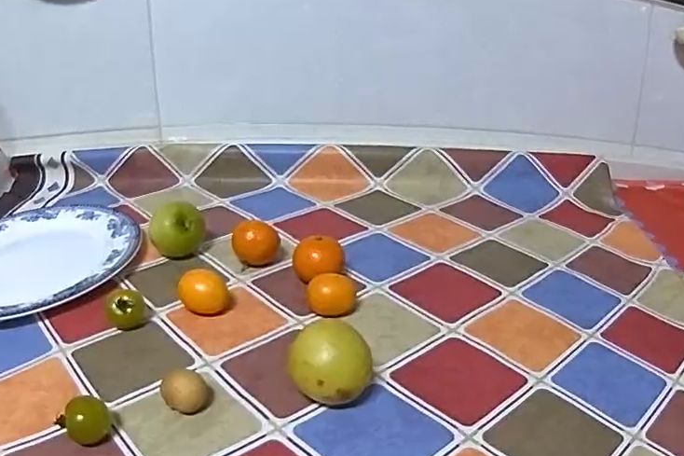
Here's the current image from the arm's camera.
Hooking the green tomato at pixel 88,422 and towing it rightward across the picture would take it which way, away from the centre or toward the centre? Answer: toward the centre
To make the yellow-green fruit at pixel 327,355's bounding box enclose the green tomato at pixel 88,422 as well, do you extend it on the right or left side? Answer: left
If I pad the canvas so the blue-and-white plate at pixel 27,263 ends up centred, which side needs the extra padding, right or left? Answer: left
